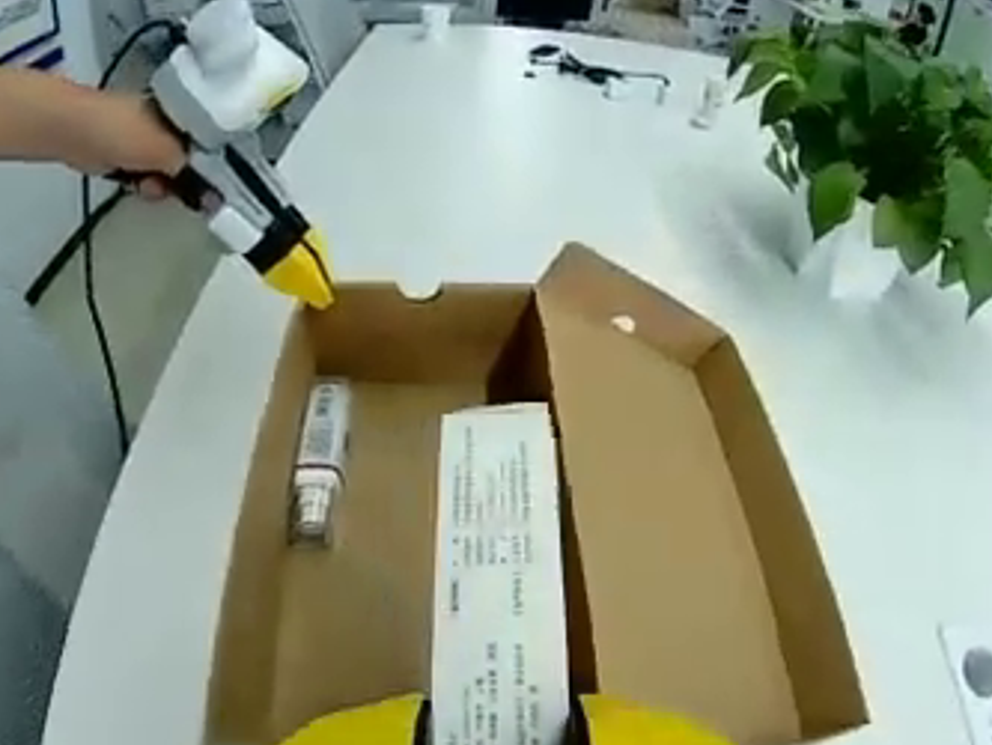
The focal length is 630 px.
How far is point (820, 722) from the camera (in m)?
0.280
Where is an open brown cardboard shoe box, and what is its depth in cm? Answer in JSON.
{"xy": [695, 496], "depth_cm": 37.3}
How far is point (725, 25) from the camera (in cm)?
447.4
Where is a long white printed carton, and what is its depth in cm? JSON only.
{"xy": [501, 633], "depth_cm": 12.1}
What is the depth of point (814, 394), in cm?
49.9
